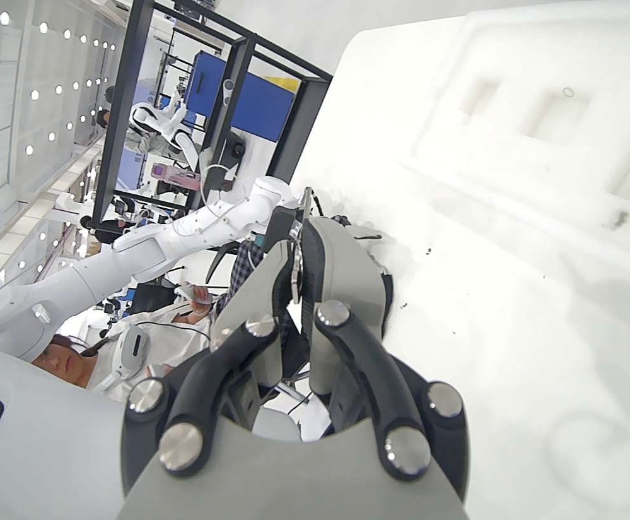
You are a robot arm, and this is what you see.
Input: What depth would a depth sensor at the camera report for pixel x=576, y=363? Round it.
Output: Around 26 cm.
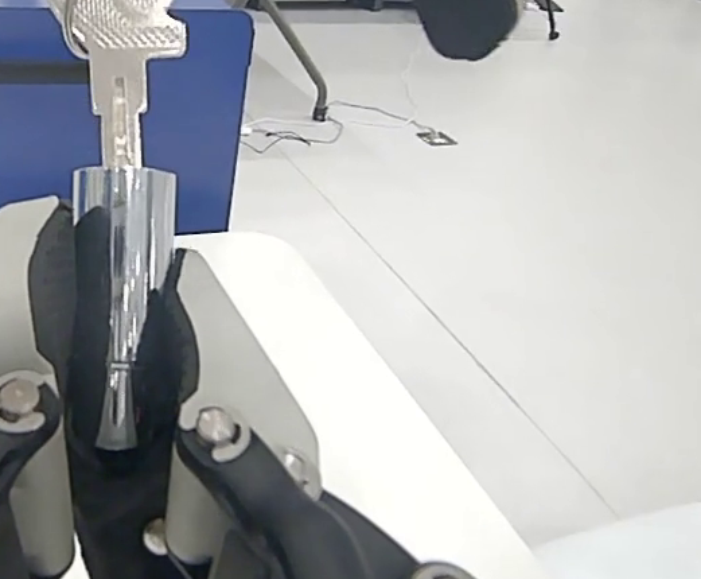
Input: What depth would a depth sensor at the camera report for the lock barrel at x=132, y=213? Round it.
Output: Around 11 cm.
